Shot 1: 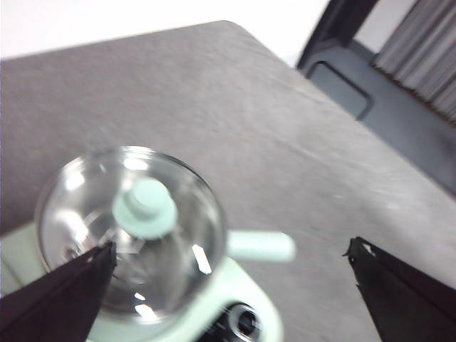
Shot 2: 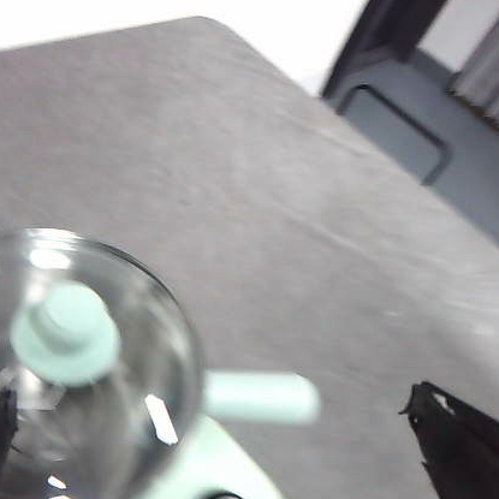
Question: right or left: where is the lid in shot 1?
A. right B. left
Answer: B.

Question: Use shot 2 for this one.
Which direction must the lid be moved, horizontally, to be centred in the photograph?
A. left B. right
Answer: B.

